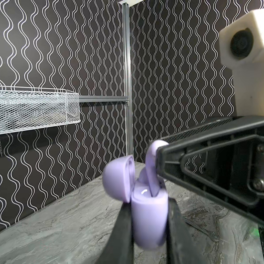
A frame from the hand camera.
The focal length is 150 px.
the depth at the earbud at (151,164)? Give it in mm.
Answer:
About 88 millimetres from the camera.
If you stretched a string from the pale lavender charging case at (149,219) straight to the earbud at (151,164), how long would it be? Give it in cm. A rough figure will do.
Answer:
Best guess: 3 centimetres.
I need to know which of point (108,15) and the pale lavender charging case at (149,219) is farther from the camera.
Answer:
Point (108,15) is farther.
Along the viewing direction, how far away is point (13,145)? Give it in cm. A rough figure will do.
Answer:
Around 58 centimetres.
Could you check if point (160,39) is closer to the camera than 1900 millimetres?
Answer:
Yes.
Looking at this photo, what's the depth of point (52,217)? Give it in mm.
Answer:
The camera is 584 millimetres from point (52,217).
